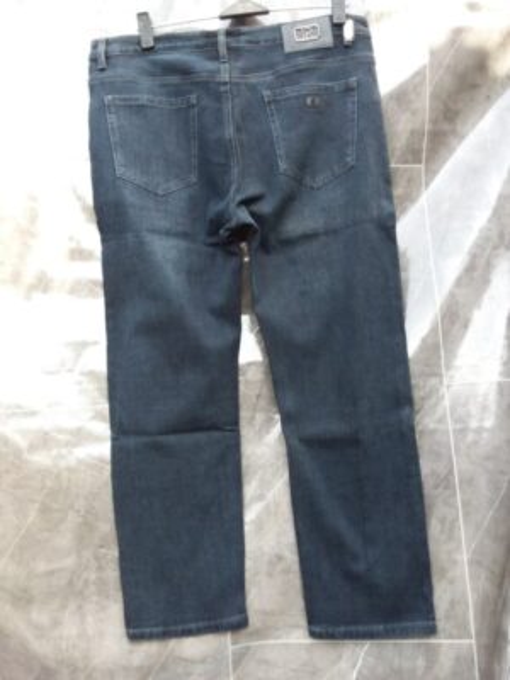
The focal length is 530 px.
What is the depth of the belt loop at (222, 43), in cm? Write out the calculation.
Endpoints: (221, 28), (223, 61)
Physical size ≈ 5.9 cm
Size in pixels = √((223 - 221)² + (61 - 28)²) = 33 px
Depth = focal length × physical size / size in pixels = 530 × 5.9 / 33 = 94.8 cm
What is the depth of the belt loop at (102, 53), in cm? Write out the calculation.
Endpoints: (101, 40), (102, 70)
Physical size ≈ 5.3 cm
Size in pixels = √((102 - 101)² + (70 - 40)²) = 30 px
Depth = focal length × physical size / size in pixels = 530 × 5.3 / 30 = 93.6 cm
